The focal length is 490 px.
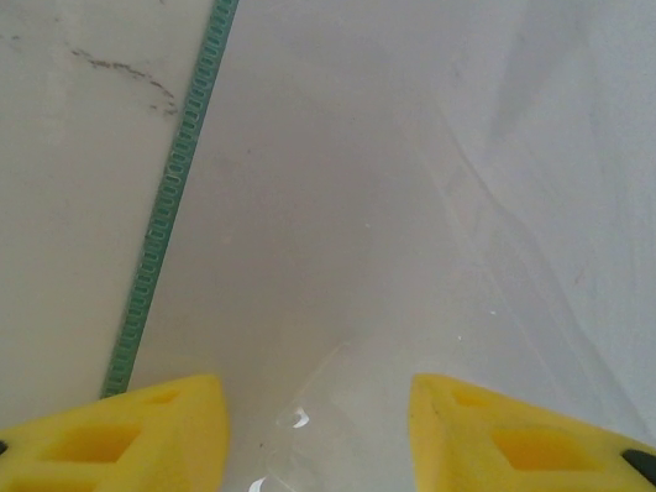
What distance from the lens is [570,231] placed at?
13.9 cm

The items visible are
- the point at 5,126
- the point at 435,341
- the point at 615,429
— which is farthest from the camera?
the point at 615,429

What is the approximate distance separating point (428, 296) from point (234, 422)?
53mm

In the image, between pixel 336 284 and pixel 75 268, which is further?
pixel 336 284

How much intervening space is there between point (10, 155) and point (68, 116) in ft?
0.04

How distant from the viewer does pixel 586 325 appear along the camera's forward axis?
0.478ft

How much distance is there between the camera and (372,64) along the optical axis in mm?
104

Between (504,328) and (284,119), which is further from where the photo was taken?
(504,328)

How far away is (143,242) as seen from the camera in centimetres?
8.4

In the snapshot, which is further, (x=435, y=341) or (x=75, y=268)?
(x=435, y=341)

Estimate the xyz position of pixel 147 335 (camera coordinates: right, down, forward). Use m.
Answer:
(-0.032, 0.016, 0.085)

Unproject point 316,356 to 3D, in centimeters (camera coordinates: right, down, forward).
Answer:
(-0.2, 2.3, 10.2)

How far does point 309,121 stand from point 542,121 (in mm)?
70

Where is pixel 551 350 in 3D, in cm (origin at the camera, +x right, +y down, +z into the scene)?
(6.3, 3.0, 13.9)

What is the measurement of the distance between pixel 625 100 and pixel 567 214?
4.3 centimetres

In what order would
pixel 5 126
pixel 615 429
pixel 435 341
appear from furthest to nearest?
pixel 615 429, pixel 435 341, pixel 5 126

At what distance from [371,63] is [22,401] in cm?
9.2

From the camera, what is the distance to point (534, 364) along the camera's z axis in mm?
136

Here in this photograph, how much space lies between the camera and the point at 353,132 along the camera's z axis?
0.10m

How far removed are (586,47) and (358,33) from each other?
7.6 centimetres

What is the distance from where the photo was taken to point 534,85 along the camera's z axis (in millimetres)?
129

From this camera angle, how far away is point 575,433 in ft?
0.23

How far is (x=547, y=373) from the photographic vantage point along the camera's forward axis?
0.14 m
